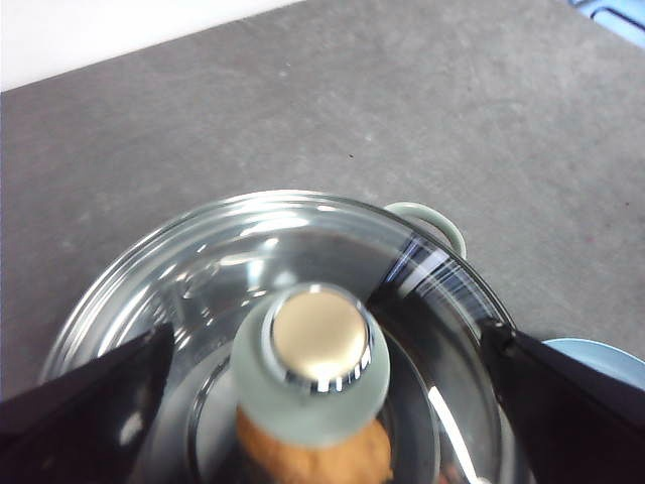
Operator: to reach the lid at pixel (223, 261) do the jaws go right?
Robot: no
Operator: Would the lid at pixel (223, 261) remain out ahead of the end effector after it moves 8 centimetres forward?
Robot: yes
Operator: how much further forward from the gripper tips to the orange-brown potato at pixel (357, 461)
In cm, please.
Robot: Looks like 7.4 centimetres.
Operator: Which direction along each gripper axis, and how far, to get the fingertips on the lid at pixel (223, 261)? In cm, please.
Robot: It's 6.5 centimetres to the left, 3.6 centimetres down and 14.1 centimetres forward.
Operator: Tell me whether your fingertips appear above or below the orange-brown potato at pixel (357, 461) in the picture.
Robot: The fingertips appear above the orange-brown potato at pixel (357, 461) in the picture.
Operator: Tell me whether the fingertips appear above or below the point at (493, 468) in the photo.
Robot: In the photo, the fingertips are above the point at (493, 468).
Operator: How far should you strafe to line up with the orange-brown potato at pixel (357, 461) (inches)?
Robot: 0.6 inches to the right, roughly.
